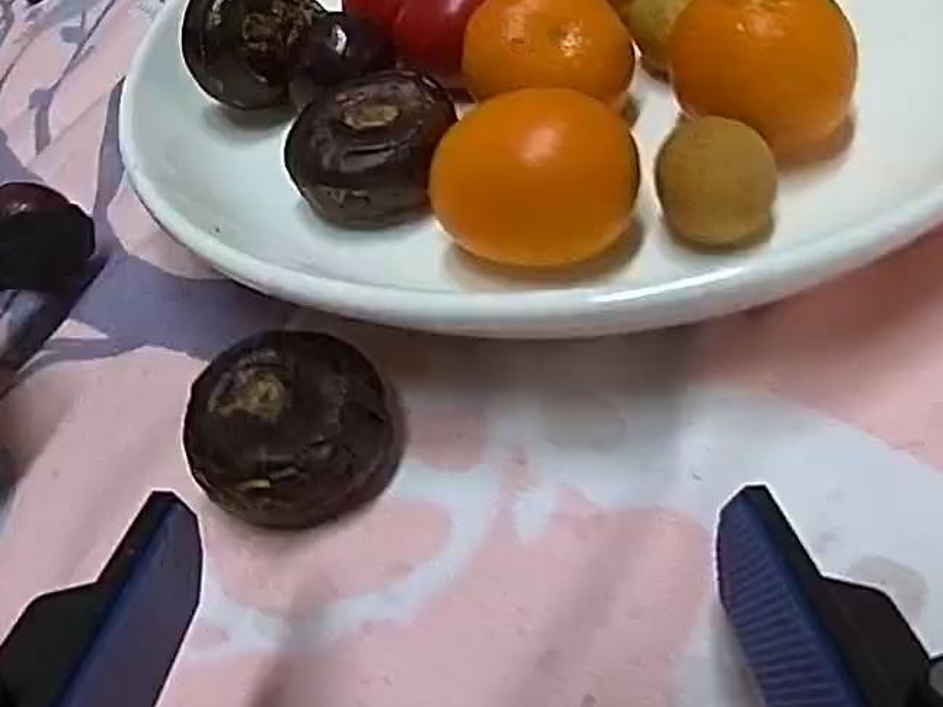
If the small orange at <537, 181> tows the dark wrinkled round fruit at <296, 429> behind it, which way is the pair heading in the image, left or right? right
Trimming the picture strip by strip from its top, does the small orange at <537, 181> survive longer than the dark wrinkled round fruit at <296, 429>? no
Wedging a spacer between the dark wrinkled round fruit at <296, 429> and the small orange at <537, 181>, should it be placed just left or right of the small orange at <537, 181> in the image? left
